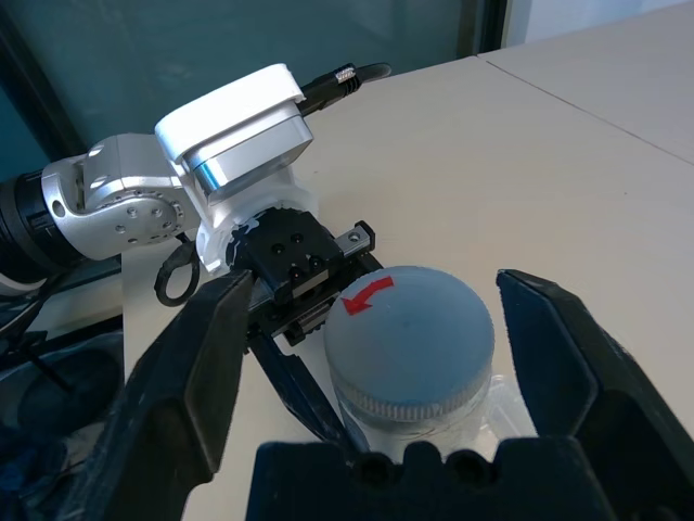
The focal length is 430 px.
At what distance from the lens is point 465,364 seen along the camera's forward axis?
124 millimetres

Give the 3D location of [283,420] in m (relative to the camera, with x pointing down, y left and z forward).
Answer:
(0.108, 0.039, 0.287)

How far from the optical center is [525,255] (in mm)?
373

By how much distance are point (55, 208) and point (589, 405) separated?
0.879 feet

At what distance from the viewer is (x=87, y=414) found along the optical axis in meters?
1.100

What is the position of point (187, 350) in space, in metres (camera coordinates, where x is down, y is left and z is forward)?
(0.019, 0.032, 0.089)

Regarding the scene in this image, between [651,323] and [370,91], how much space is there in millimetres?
533

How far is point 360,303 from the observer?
14.4 cm

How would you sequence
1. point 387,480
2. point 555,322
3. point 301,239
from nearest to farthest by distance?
1. point 387,480
2. point 555,322
3. point 301,239

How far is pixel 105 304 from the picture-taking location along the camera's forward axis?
131.9cm

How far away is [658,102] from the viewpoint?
21.83 inches

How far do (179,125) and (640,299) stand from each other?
0.342m

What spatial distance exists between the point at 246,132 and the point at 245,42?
3.432ft

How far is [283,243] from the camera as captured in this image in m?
0.201

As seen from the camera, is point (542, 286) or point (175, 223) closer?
point (542, 286)

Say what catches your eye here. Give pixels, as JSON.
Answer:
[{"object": "grey cap", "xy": [410, 342]}]

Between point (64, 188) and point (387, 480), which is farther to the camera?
point (64, 188)

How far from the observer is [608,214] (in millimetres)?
401
